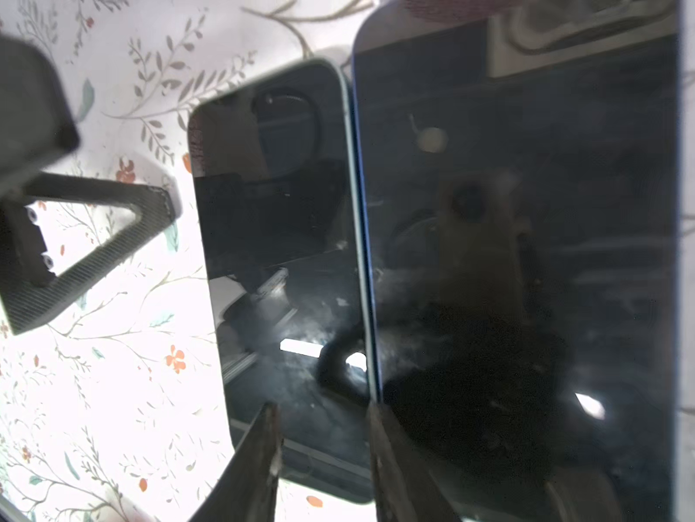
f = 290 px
Q: Which of the two, the point at (91, 429) or the point at (211, 132), is further from the camera? Format: JSON
A: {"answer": "point at (91, 429)"}
Q: Let me know the depth of the point at (278, 442). In centimetres, please. Format: JSON
A: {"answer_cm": 9.6}
Q: Can you tell me which is farther away, the point at (212, 89) or the point at (638, 314)? Format: JSON
A: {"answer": "point at (212, 89)"}
Q: the depth at the point at (260, 466)? In centimetres, please. Format: JSON
A: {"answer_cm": 7.1}
Q: Depth to the point at (246, 279), please. In centimetres, please. Format: JSON
A: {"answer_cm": 11.6}
